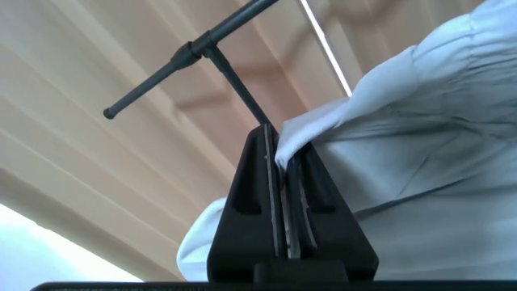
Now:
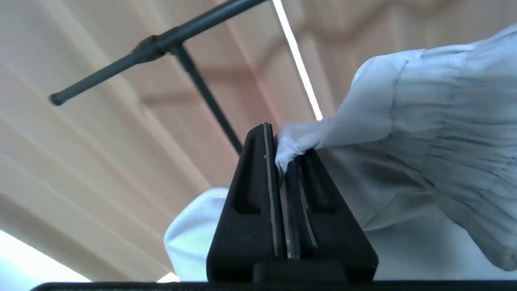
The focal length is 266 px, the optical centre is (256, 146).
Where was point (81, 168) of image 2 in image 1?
[130, 177]
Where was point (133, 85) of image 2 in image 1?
[169, 94]
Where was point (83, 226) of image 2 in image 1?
[135, 232]
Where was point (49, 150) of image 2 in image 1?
[101, 163]
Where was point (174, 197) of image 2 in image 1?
[216, 197]
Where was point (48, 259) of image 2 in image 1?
[109, 264]
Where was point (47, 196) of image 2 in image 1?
[102, 206]
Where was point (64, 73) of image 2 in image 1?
[107, 91]
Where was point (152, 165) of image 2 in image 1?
[193, 168]
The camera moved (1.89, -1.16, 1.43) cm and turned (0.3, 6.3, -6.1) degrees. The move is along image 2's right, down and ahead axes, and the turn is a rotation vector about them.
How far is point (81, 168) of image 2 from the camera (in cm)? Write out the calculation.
In image 1: (130, 177)
Lens distortion: small
With the camera's turn undone = (130, 177) rotated by (-0.3, -6.3, 6.1) degrees = (89, 164)
Disparity in x = 89 - 81 = 8 px, too small to triangulate
Estimated depth ~ 87.6 cm
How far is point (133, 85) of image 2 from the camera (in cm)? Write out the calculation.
In image 1: (169, 94)
Lens distortion: small
With the camera's turn undone = (169, 94) rotated by (-0.3, -6.3, 6.1) degrees = (142, 82)
Disparity in x = 142 - 133 = 9 px, too small to triangulate
Estimated depth ~ 64.0 cm
